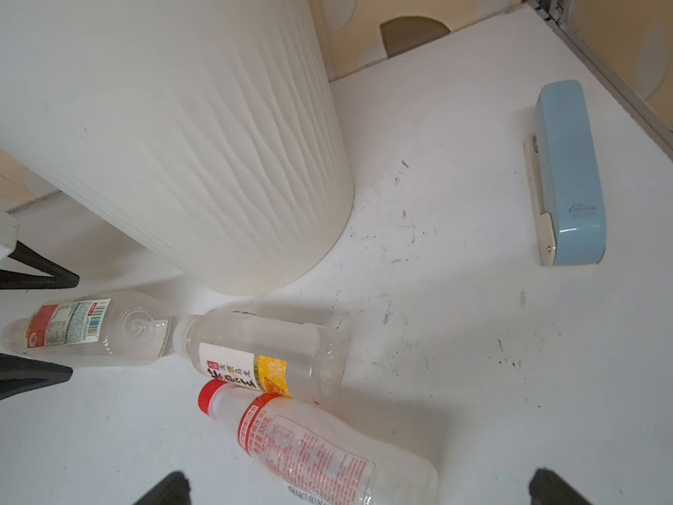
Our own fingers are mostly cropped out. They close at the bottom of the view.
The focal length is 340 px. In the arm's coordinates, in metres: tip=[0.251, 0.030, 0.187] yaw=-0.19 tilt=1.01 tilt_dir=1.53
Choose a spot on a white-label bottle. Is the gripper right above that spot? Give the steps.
White-label bottle: pixel (364, 479)
Spot straight below the gripper: (407, 498)
Error right in the image ≈ -0.024 m
Error up in the image ≈ 0.010 m
Image right, in the arm's axes = (cos(yaw), sin(yaw)) = (cos(-0.19), sin(-0.19)) = (0.982, -0.189)
Image up, in the arm's axes = (-sin(yaw), cos(yaw)) = (0.189, 0.982)
Move = error right × image right + error up × image up = -0.024 × (0.982, -0.189) + 0.010 × (0.189, 0.982) = (-0.022, 0.014) m
Goal = tip + move = (0.251, 0.030) + (-0.022, 0.014) = (0.229, 0.044) m
Distance to move = √((-0.022)² + 0.014²) = 0.026 m
Lined up (within 0.02 m)? 0.026 ≥ 0.02, so no
